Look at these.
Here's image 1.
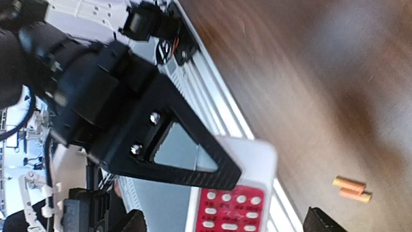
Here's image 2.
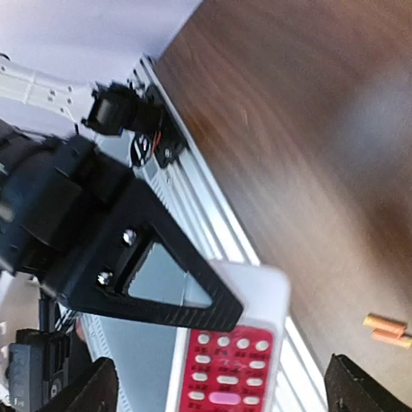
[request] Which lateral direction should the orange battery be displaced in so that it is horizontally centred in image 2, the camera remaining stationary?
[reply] Left
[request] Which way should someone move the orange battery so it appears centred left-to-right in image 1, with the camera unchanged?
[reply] Left
